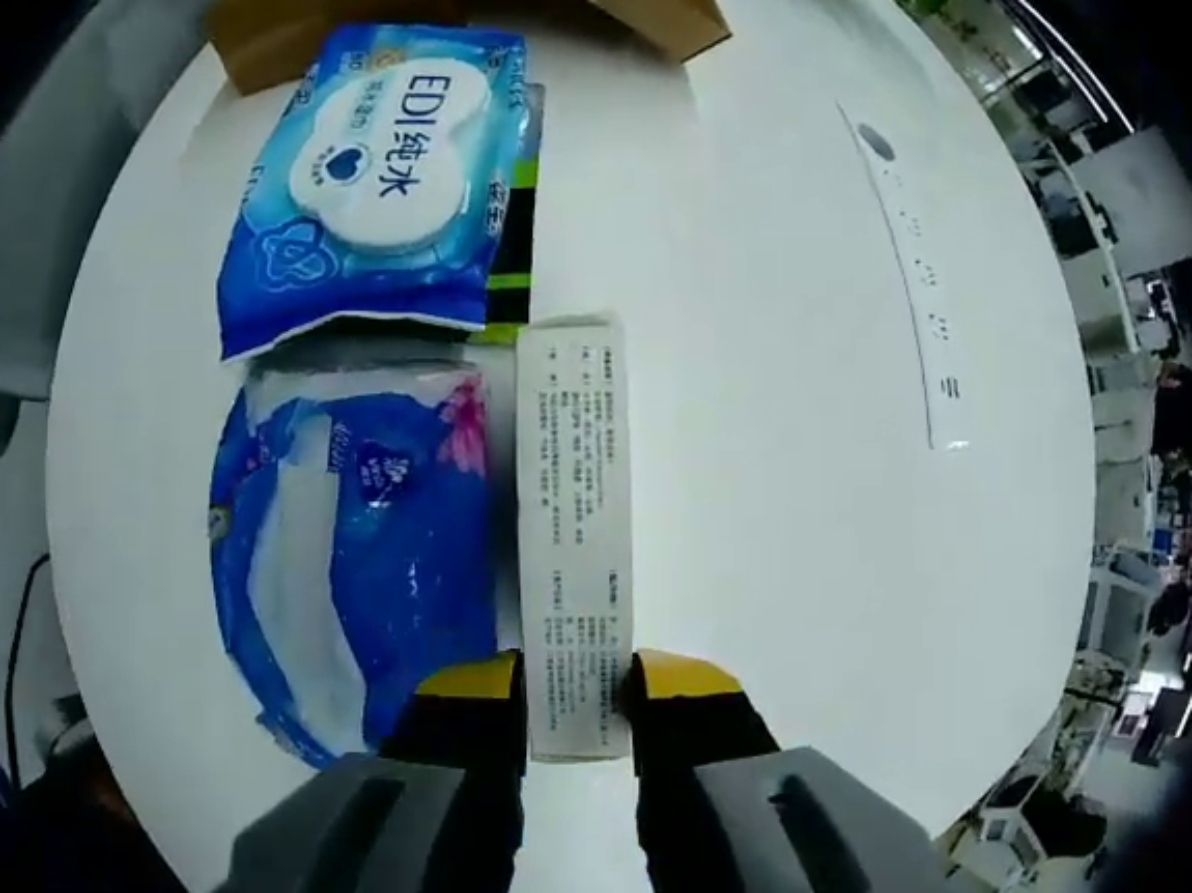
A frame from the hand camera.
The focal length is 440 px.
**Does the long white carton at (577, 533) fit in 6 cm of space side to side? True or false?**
True

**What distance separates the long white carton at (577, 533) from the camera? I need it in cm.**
10.2 cm

